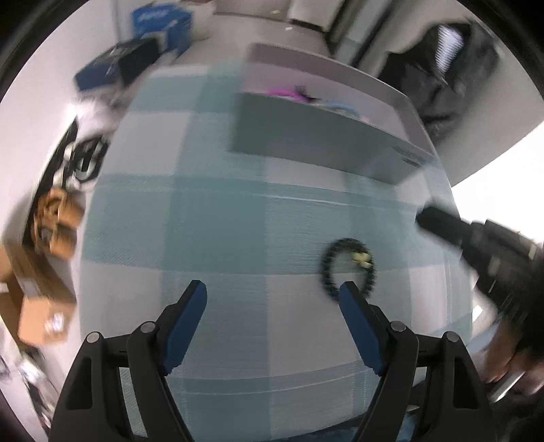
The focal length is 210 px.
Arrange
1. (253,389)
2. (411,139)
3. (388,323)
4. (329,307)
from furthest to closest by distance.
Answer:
(411,139), (329,307), (253,389), (388,323)

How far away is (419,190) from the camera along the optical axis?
0.211 metres

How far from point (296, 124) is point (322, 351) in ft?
0.542

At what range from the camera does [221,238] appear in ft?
0.466

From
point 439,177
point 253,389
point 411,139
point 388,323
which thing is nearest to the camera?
point 388,323

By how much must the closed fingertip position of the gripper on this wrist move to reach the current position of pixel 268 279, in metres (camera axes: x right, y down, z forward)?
(-0.002, -0.002, 0.011)

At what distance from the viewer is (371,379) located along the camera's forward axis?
0.439ft

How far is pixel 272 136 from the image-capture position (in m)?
0.146

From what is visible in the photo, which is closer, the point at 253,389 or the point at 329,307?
the point at 253,389

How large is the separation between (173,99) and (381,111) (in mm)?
241

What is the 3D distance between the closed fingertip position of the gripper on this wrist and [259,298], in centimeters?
1.4

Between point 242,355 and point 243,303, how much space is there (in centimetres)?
3.6

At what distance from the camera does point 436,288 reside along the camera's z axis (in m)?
0.176

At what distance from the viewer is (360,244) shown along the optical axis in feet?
0.543

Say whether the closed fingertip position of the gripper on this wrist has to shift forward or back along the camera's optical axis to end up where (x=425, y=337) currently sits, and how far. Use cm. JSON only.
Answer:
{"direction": "back", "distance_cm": 6.7}

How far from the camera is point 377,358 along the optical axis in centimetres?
6.1

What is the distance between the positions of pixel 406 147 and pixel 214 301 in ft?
0.625

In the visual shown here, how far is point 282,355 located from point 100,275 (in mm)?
143

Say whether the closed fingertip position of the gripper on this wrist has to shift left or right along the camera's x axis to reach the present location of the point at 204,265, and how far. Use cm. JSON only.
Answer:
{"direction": "left", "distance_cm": 4.4}

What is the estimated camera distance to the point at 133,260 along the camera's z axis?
12.2 centimetres

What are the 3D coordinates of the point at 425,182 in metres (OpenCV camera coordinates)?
(0.207, -0.066, 0.220)

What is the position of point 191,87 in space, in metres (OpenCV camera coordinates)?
(-0.088, -0.159, 0.178)

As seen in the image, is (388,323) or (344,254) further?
(344,254)

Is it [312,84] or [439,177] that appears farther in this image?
[439,177]

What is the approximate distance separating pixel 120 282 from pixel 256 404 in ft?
0.423

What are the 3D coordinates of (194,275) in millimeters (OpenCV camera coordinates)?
(-51, 29, 131)

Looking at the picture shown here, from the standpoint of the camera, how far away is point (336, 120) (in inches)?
4.93
